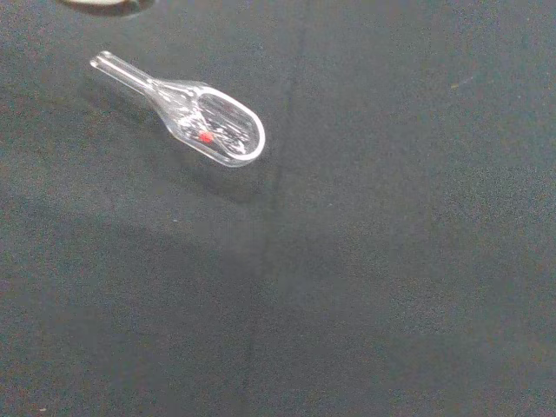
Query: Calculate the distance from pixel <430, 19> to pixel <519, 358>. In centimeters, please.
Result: 25.7
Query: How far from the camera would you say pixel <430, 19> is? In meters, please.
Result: 0.416
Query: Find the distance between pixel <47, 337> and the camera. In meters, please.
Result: 0.253
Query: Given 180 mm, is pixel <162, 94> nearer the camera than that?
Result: no
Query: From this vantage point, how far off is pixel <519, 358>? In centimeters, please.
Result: 32.0
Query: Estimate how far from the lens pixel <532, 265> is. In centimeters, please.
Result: 35.1
